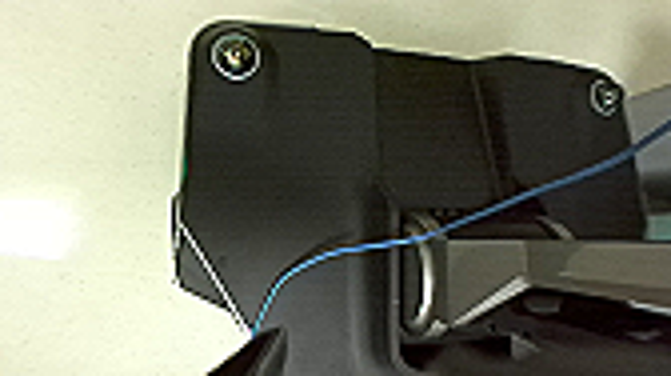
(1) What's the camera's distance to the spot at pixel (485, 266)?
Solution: 289 mm
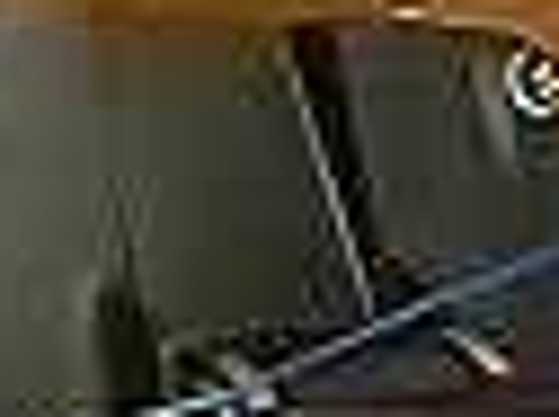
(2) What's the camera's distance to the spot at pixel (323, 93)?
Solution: 615 mm
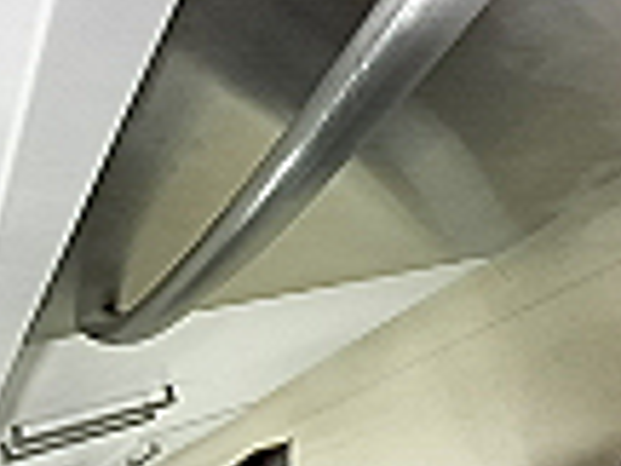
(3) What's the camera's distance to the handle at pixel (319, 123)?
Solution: 192 mm
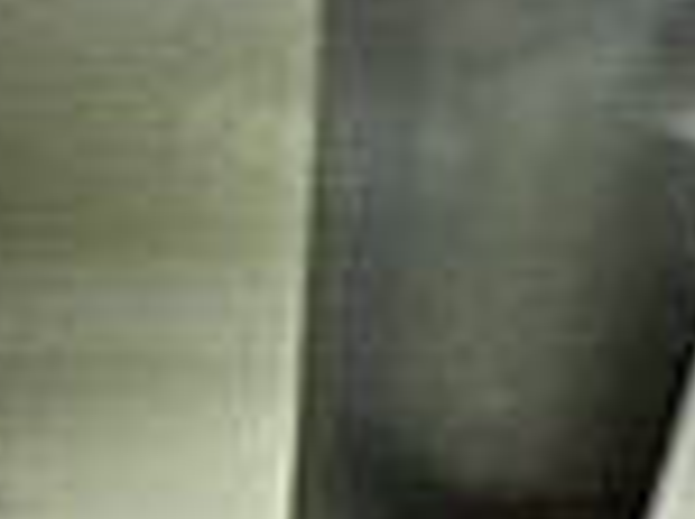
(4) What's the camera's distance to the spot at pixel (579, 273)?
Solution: 72 mm
